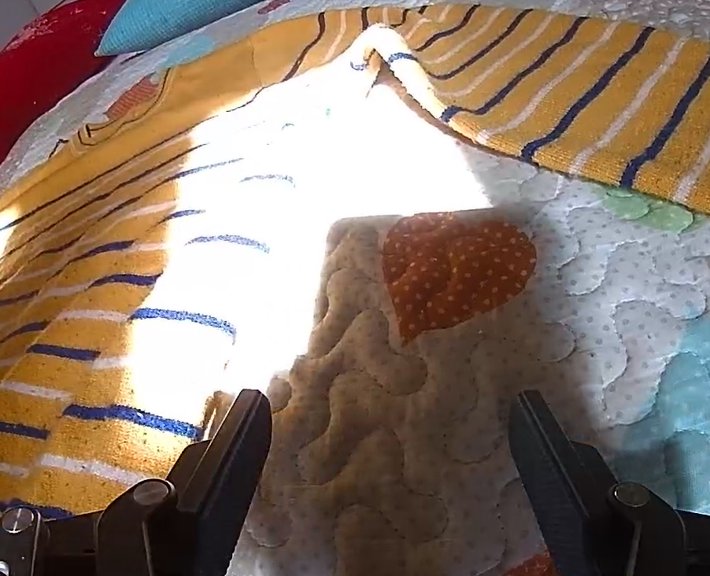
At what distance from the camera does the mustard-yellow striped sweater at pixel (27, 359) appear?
192 mm
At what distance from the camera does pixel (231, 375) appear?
173 mm
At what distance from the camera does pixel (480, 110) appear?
207 mm
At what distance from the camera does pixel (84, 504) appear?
134 mm
